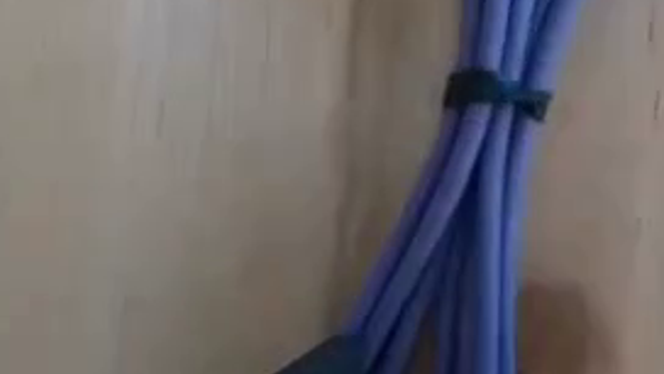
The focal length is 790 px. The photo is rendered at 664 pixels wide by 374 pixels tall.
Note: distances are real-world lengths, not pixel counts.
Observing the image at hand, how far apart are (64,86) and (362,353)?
0.057 metres

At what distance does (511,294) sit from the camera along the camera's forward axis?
4.10 inches

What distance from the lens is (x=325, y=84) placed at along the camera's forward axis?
0.116m

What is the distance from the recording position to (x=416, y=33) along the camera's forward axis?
4.51 inches

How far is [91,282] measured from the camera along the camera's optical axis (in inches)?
4.65

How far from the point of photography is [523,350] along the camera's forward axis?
110mm

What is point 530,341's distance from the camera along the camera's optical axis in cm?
11.0

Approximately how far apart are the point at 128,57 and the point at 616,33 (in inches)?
2.76

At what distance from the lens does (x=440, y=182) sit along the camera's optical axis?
0.104m

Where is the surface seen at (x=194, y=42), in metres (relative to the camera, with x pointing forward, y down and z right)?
(0.118, -0.020, -0.019)

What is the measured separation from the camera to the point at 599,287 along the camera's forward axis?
10.9 cm

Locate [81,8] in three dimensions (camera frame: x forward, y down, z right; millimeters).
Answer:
(120, -25, -35)

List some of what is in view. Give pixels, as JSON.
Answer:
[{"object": "purple cable", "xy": [484, 206]}]

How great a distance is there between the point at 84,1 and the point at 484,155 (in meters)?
0.061

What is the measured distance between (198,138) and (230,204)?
0.034ft
